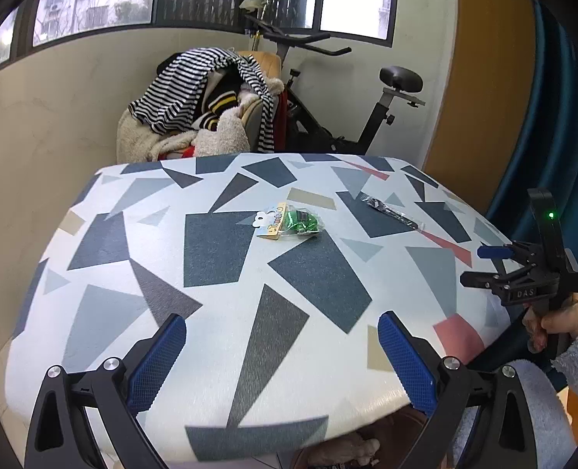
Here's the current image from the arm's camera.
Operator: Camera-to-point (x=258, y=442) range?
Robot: About 0.134m.
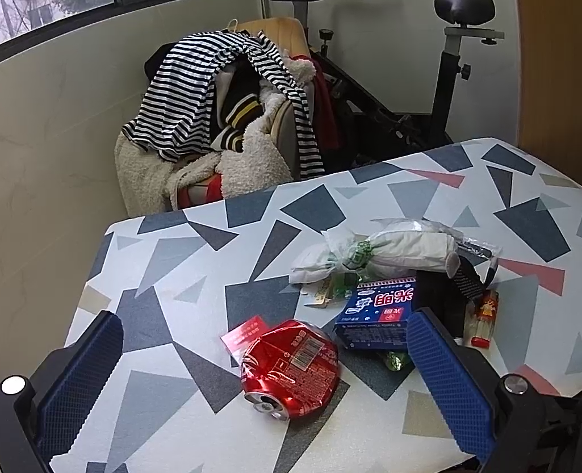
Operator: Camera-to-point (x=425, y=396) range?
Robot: About 0.321m.
